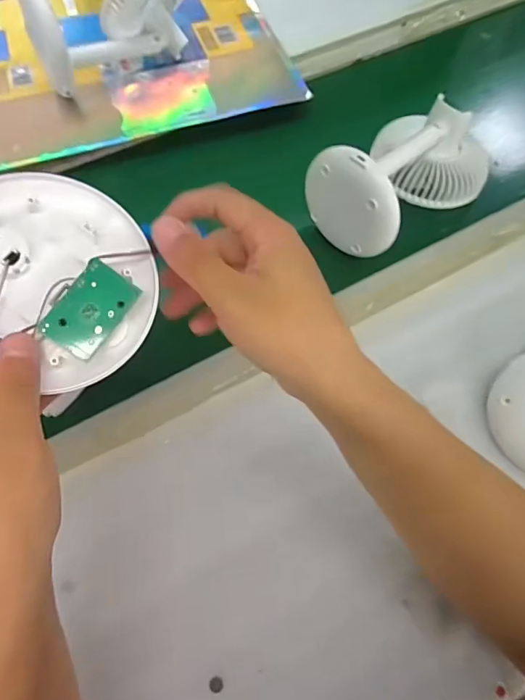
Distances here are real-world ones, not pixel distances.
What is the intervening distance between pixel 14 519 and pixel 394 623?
11.30 inches

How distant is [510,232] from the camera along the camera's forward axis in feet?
1.582

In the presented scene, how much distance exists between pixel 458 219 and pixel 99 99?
457 mm

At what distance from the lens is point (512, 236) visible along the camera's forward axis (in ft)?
1.576

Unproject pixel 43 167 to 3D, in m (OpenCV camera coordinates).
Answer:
(-0.253, -0.210, 0.518)

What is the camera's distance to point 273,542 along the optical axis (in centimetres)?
38.4

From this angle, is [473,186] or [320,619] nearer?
[320,619]

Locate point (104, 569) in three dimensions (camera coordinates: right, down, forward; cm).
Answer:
(-12.4, 17.3, 35.4)

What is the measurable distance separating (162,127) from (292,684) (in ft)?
1.876

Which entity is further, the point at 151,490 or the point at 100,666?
the point at 151,490

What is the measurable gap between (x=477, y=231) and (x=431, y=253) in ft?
0.198

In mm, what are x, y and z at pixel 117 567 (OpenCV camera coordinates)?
(-115, 173, 358)

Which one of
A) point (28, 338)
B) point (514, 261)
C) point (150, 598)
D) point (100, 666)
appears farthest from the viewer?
point (514, 261)

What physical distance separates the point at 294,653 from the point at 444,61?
2.992 feet

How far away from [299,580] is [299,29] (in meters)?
0.900

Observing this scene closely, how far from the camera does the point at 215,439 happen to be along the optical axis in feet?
1.328

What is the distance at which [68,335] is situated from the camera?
0.217 meters

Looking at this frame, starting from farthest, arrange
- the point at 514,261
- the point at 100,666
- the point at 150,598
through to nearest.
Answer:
1. the point at 514,261
2. the point at 150,598
3. the point at 100,666

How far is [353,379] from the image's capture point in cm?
23.0

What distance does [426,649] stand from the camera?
1.067 ft

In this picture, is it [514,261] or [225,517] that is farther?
[514,261]

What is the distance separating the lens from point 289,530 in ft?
1.263

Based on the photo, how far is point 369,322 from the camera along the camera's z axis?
0.441 meters
